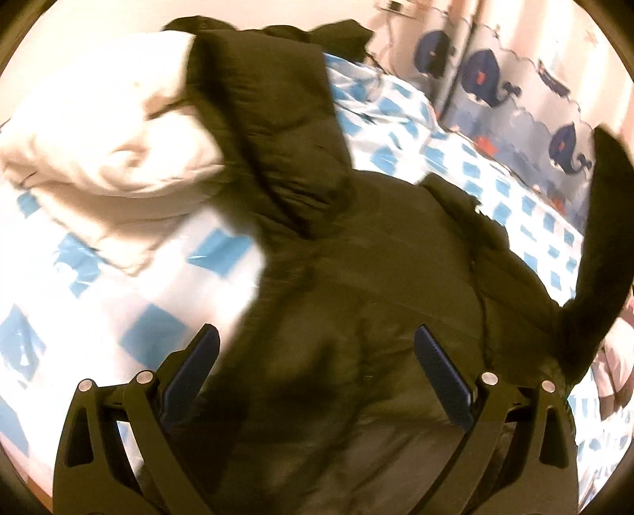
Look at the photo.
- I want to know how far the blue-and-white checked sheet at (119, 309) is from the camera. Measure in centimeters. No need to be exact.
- That's 16 centimeters.
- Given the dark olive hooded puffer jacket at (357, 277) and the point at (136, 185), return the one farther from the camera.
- The farther one is the dark olive hooded puffer jacket at (357, 277).
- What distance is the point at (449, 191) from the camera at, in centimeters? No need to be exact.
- I'd estimate 38 centimeters.
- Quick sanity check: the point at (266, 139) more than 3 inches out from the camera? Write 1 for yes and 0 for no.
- 1
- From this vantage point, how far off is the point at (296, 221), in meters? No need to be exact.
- It's 0.23 meters away.
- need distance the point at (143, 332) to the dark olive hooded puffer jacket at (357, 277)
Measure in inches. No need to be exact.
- I'd say 8 inches.
